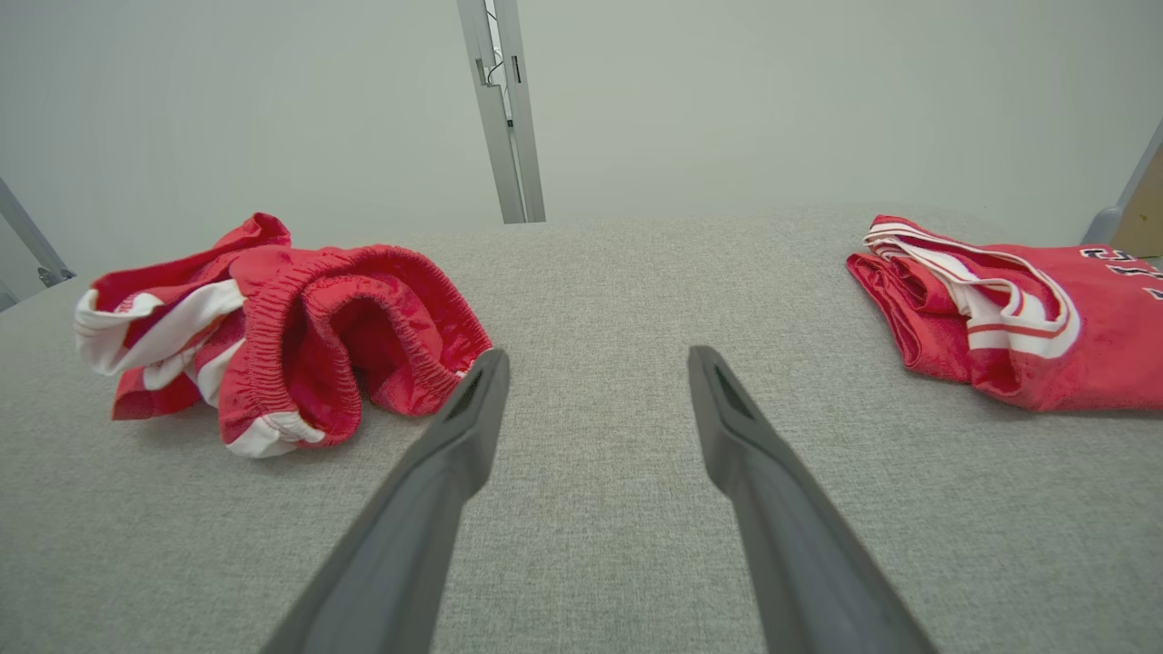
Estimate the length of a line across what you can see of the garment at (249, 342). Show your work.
Real size ≈ 17.4 cm
Endpoints: (118, 385), (449, 279)
Size in pixels = √((449 - 118)² + (385 - 279)²) = 348 px
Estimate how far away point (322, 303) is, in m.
0.191
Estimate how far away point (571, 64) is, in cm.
64.3
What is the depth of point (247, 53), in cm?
65.5
